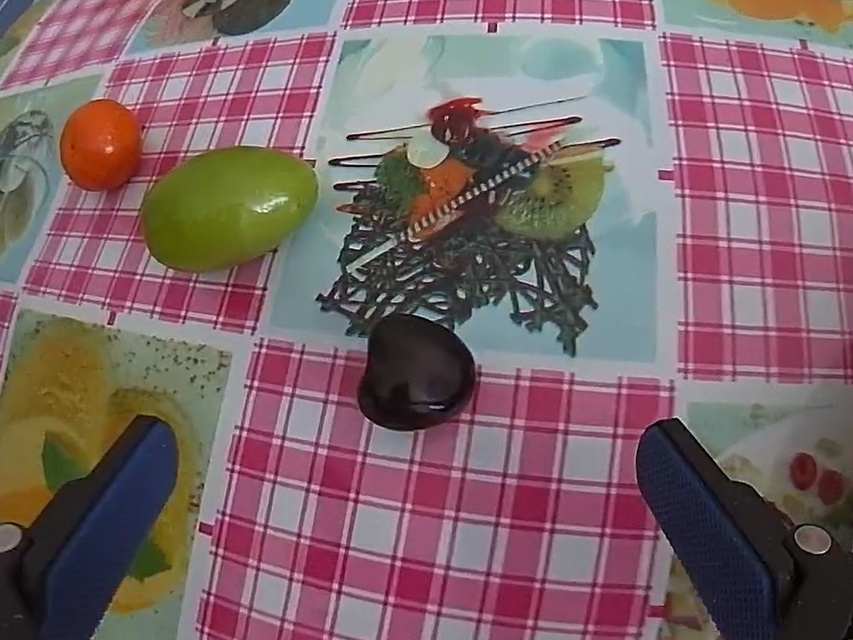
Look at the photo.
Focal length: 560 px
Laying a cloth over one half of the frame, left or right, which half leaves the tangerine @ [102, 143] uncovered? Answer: right
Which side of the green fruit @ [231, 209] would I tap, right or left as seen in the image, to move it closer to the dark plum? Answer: left
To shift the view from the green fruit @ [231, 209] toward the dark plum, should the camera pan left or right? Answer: right
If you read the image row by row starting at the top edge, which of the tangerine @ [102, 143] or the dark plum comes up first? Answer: the tangerine
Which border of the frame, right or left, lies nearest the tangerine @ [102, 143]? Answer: left
